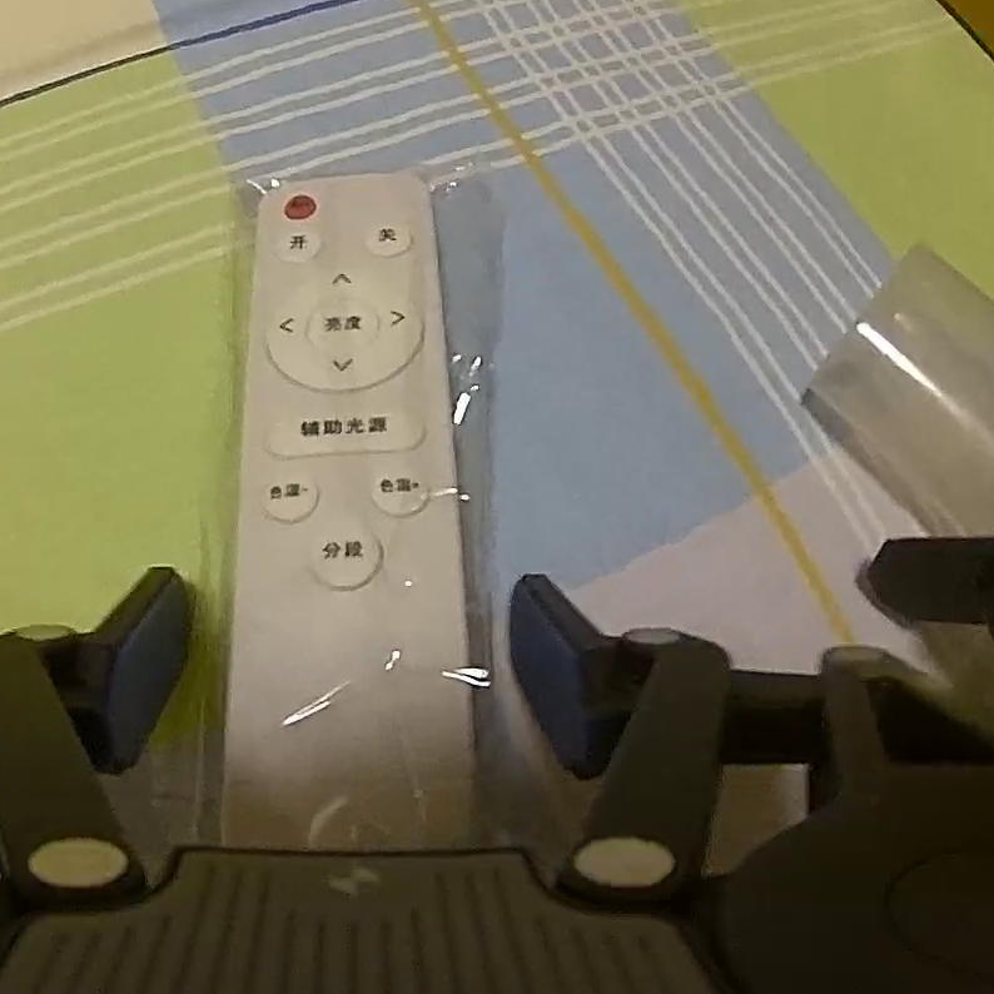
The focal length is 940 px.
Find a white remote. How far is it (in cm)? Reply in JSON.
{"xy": [353, 680], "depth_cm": 14.1}
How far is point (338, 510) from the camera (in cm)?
15.8
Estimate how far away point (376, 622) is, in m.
0.146
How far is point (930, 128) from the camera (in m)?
0.238
